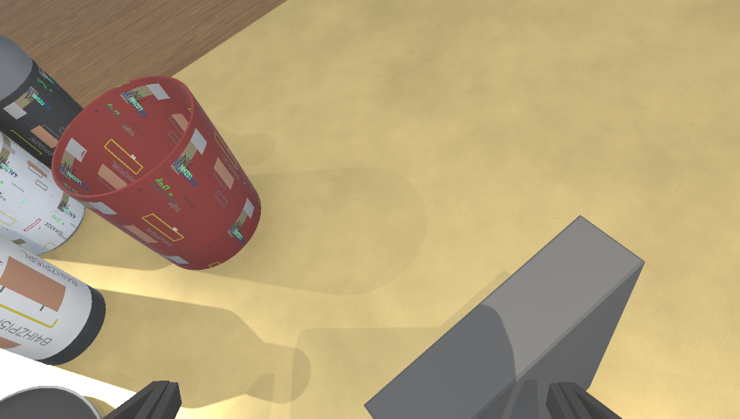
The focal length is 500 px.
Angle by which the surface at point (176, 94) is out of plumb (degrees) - 2°
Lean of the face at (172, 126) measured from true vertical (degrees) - 3°
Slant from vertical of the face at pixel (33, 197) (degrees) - 0°
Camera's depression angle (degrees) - 54°
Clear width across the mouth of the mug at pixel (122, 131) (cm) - 9 centimeters
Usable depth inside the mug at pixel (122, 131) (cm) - 10 centimeters
